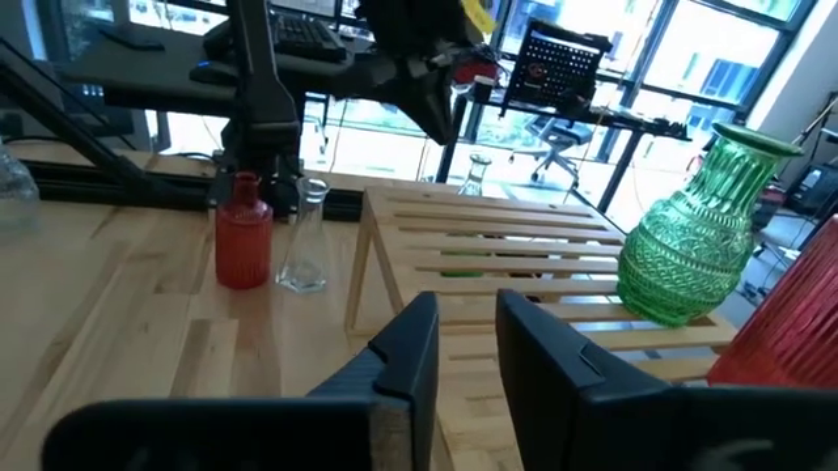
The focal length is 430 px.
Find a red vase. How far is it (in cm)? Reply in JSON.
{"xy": [242, 215], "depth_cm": 44.9}
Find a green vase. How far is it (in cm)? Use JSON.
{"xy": [688, 249], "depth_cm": 26.3}
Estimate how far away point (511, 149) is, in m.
3.654
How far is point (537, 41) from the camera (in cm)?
225.0
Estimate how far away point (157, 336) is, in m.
0.397
